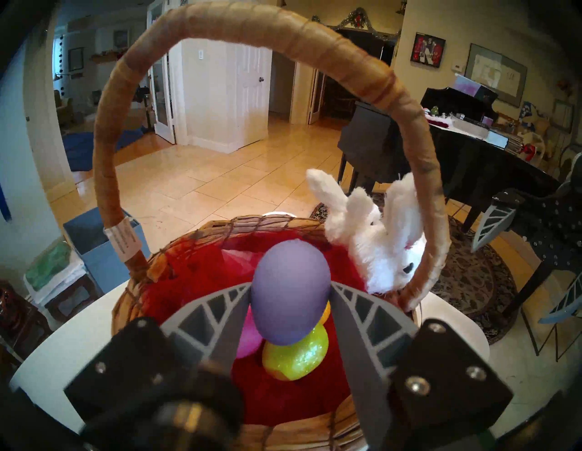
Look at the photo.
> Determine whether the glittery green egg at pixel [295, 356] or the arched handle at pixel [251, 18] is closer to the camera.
The arched handle.
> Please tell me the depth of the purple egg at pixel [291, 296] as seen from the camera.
0.108 meters.
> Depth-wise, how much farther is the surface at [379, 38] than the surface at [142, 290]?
3.055 meters.
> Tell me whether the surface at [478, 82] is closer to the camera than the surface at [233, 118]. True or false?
True.
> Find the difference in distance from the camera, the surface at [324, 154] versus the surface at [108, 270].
2.338 meters.
